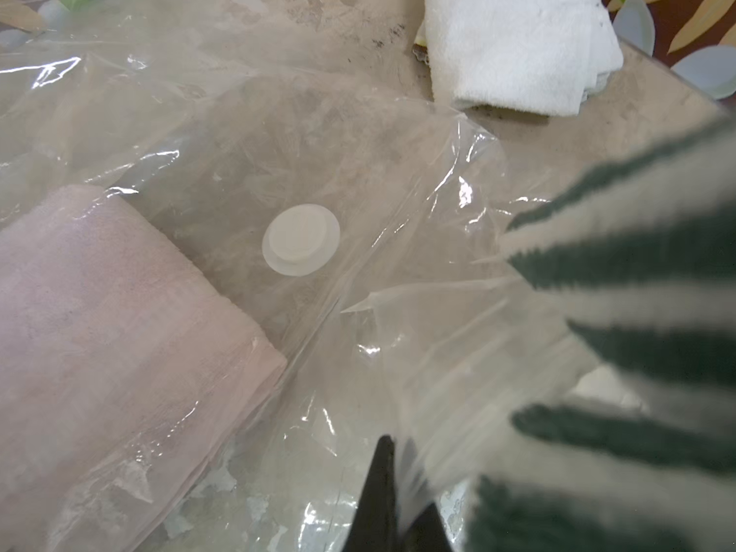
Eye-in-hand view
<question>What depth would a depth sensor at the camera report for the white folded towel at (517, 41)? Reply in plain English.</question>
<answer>That's 275 mm.</answer>
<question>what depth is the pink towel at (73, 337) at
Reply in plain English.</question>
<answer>Looks like 217 mm.</answer>
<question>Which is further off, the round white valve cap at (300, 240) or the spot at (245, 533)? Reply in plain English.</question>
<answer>It would be the round white valve cap at (300, 240).</answer>
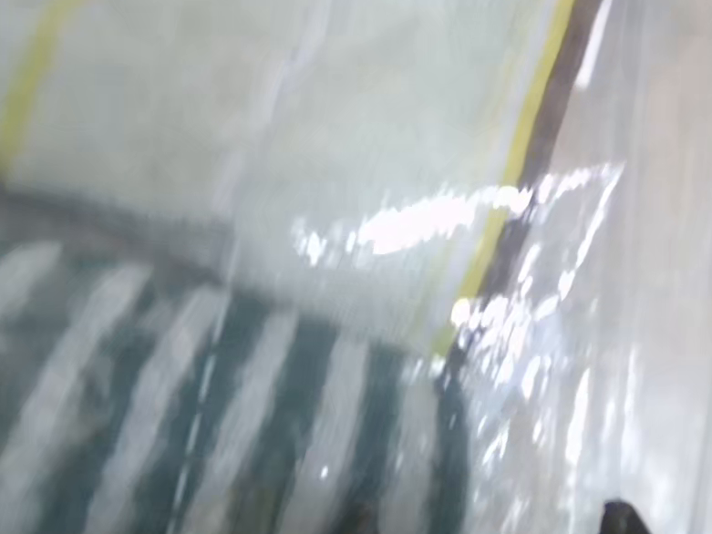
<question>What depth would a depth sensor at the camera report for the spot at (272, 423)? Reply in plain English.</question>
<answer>That's 123 mm.</answer>
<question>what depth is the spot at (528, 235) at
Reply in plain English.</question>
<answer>Looks like 170 mm.</answer>
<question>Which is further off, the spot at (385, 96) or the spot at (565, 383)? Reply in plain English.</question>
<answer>It would be the spot at (565, 383).</answer>
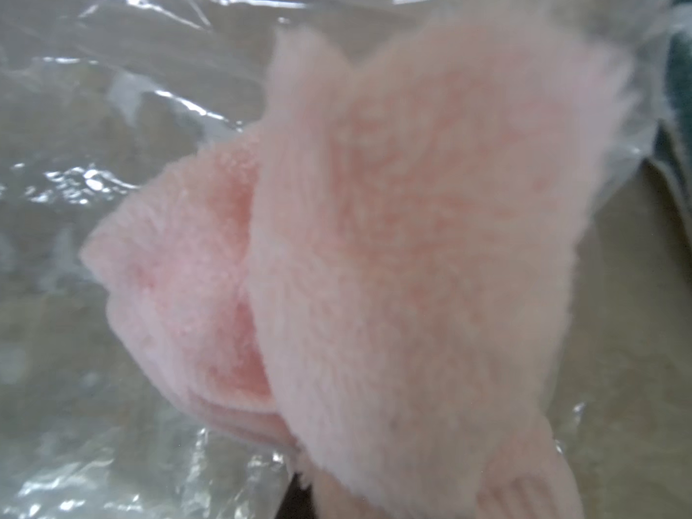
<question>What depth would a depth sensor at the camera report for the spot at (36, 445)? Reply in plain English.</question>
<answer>That's 101 mm.</answer>
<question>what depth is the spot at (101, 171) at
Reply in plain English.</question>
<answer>Looks like 106 mm.</answer>
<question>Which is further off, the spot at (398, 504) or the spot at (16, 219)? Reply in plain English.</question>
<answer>It would be the spot at (16, 219).</answer>
